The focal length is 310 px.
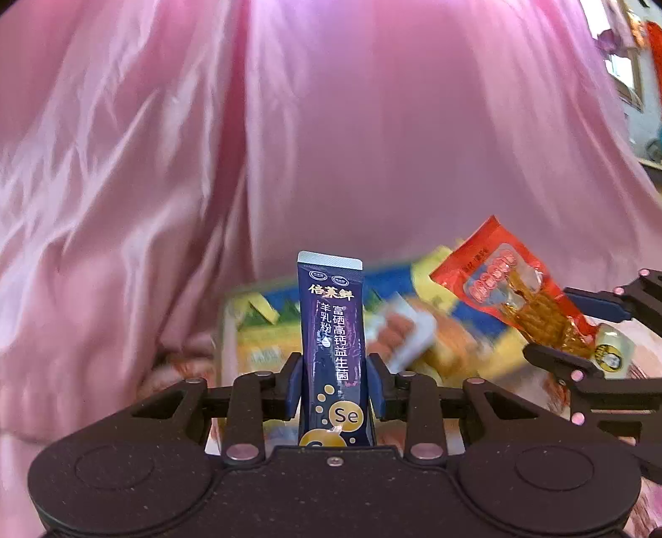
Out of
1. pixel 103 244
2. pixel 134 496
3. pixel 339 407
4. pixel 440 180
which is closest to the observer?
pixel 134 496

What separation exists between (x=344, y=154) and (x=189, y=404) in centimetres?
39.6

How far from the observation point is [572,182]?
0.46 metres

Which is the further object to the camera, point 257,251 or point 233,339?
point 257,251

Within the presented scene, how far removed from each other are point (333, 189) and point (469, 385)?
374 millimetres

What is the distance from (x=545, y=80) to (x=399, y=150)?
319 millimetres

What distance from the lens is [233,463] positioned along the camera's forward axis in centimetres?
5.3

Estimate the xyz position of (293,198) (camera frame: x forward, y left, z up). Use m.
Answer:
(0.411, 0.050, 0.094)

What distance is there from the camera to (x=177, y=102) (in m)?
0.38

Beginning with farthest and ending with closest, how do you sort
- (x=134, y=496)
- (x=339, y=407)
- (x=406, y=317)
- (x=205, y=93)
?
(x=205, y=93)
(x=406, y=317)
(x=339, y=407)
(x=134, y=496)

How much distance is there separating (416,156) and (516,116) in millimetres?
235

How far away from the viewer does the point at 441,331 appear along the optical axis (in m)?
0.26

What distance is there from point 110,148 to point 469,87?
24.07 inches

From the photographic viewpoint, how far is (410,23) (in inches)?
15.39

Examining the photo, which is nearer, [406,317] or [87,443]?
[87,443]

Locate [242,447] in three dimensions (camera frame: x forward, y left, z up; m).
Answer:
(0.059, 0.020, -0.039)

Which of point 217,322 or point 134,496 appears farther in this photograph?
point 217,322

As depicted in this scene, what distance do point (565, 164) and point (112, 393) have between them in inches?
28.96

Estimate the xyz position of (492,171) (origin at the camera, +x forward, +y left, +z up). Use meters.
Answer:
(0.518, -0.304, 0.189)

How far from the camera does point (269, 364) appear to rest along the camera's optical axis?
1.036 feet

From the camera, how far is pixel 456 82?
45.7 centimetres

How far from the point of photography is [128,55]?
30.9 centimetres

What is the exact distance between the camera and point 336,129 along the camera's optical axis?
0.40 meters
